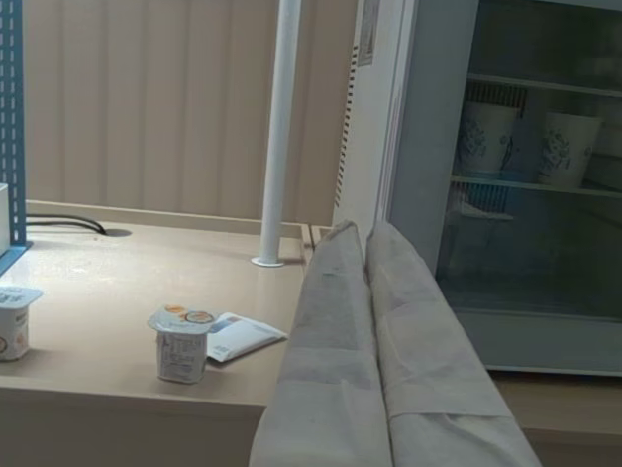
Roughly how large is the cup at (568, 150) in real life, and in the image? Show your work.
True size: about 7.8 cm
Endpoints: (563, 188), (574, 115)
Apparent size = sqrt((574 - 563)^2 + (188 - 115)^2) = 74 px
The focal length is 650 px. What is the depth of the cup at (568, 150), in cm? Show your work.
Depth = focal length * true size / apparent size = 650 * 7.8 / 74 = 68.5 cm
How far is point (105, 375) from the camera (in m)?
0.64
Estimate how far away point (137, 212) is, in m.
1.25
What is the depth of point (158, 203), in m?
1.26
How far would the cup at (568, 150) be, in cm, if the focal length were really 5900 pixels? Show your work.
Depth = focal length * true size / apparent size = 5900 * 7.8 / 74 = 621.9 cm
